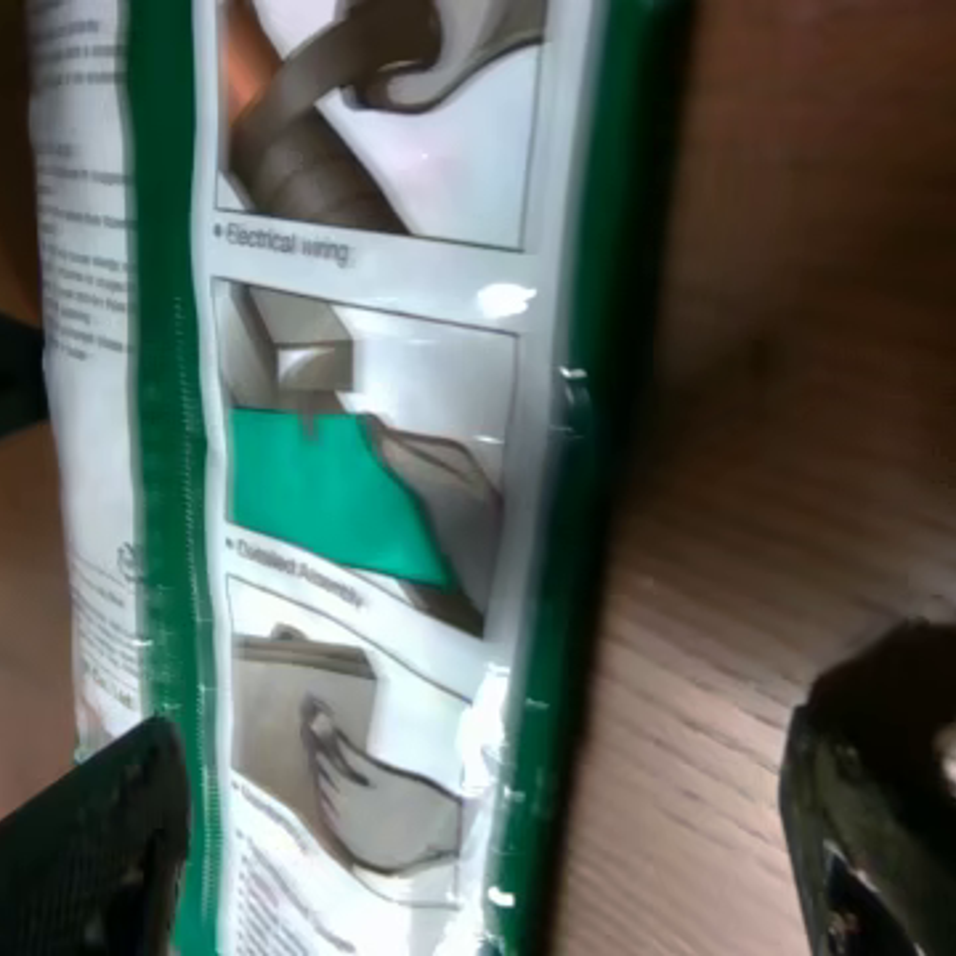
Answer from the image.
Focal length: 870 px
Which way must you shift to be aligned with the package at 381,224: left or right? left
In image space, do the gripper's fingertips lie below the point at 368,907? no
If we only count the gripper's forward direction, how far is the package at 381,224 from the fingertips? 36 mm
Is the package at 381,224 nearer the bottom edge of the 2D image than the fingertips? no
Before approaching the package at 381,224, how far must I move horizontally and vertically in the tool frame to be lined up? 12 mm left, 55 mm up
